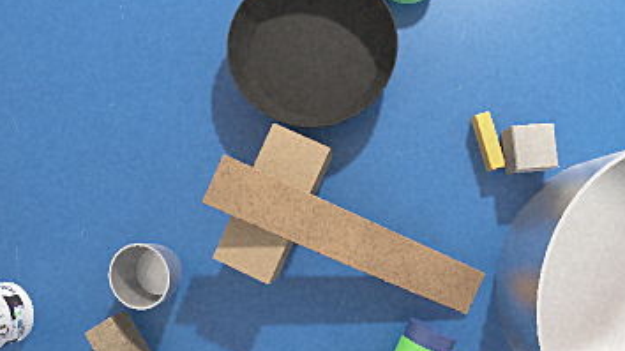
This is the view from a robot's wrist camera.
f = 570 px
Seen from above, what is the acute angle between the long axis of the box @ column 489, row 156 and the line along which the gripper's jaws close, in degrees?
around 73 degrees

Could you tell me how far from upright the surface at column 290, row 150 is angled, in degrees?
around 90 degrees

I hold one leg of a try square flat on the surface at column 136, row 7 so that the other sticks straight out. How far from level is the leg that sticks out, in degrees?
around 90 degrees

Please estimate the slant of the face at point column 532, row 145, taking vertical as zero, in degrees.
around 90 degrees

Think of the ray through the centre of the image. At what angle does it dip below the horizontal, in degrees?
around 84 degrees

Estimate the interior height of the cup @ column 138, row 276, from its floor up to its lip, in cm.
around 5.0 cm

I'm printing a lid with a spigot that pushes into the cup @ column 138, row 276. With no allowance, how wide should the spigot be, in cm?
around 5.4 cm

